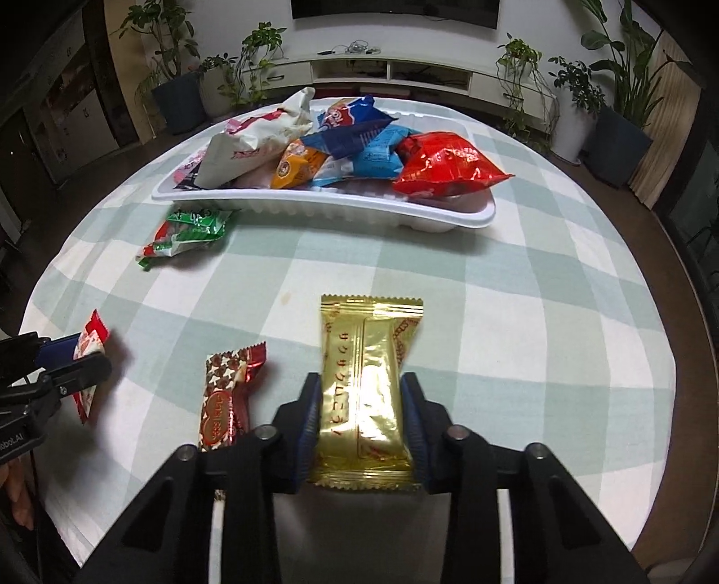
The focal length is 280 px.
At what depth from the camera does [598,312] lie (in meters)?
0.130

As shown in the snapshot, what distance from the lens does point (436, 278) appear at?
0.469 feet

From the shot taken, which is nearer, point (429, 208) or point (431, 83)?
point (429, 208)

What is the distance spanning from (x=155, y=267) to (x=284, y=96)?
1.887 metres

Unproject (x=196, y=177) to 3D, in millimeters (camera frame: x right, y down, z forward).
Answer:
(-115, -93, 152)

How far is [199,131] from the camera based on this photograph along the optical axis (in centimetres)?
145.2

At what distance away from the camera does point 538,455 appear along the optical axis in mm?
57

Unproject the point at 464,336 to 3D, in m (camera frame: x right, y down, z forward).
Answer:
(0.049, 0.012, 0.125)

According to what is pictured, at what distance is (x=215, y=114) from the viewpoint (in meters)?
1.414

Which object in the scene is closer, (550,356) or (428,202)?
(550,356)

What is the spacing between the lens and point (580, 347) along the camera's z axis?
0.118 meters

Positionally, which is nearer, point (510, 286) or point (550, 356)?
point (550, 356)

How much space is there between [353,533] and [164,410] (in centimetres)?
10.1

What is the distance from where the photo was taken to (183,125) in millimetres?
1430

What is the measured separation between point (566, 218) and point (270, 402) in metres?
0.253

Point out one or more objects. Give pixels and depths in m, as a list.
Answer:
- white tray (315, 202): 0.159 m
- gold wafer packet (366, 360): 0.090 m
- red star-print packet (227, 395): 0.100 m

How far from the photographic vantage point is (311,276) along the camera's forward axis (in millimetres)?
144

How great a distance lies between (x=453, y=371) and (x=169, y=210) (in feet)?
0.792
